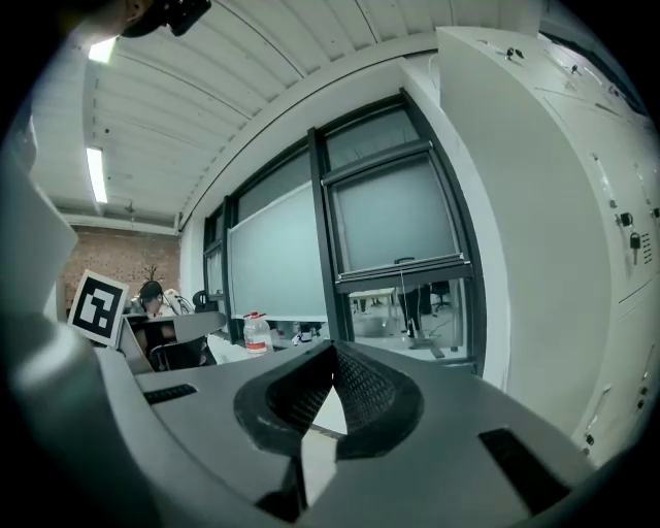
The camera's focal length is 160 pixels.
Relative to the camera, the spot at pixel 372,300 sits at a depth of 107.4 centimetres.
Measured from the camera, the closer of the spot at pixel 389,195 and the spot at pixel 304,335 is the spot at pixel 389,195.
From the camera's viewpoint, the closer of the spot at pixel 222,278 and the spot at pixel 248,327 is the spot at pixel 248,327.
